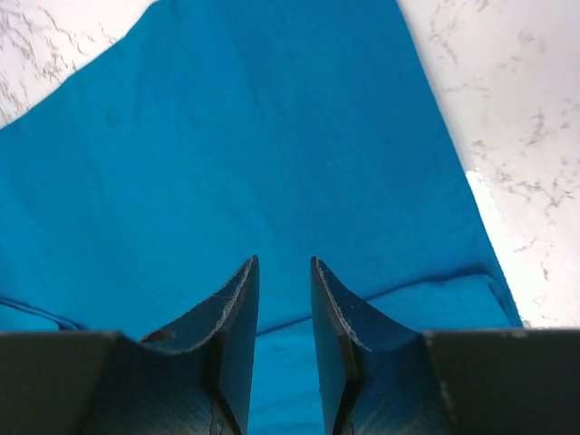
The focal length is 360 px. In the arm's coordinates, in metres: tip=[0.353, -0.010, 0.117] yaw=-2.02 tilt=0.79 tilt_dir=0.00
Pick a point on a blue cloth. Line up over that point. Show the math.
Blue cloth: pixel (270, 129)
Spot straight below the gripper: (344, 225)
Gap right in the image ≈ -0.053 m
Gap up in the image ≈ 0.064 m
Image right, in the arm's axes = (cos(yaw), sin(yaw)) = (cos(-2.02), sin(-2.02)) = (-0.434, -0.901)
Image up, in the arm's axes = (-sin(yaw), cos(yaw)) = (0.901, -0.434)
Move = gap right × image right + gap up × image up = -0.053 × (-0.434, -0.901) + 0.064 × (0.901, -0.434) = (0.081, 0.020) m
Goal = tip + move = (0.353, -0.010) + (0.081, 0.020) = (0.434, 0.010) m
Length of the move = √(0.081² + 0.020²) = 0.083 m
Lined up already (within 0.02 m)? 0.083 ≥ 0.02, so no
